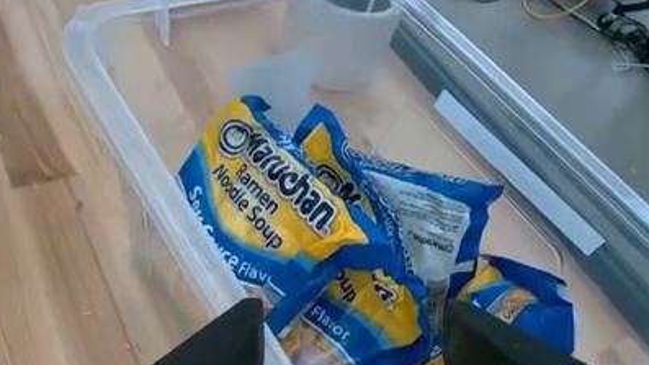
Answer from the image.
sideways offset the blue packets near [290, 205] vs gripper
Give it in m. Left by 0.018 m
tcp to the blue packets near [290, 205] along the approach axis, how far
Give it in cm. 14.2 cm
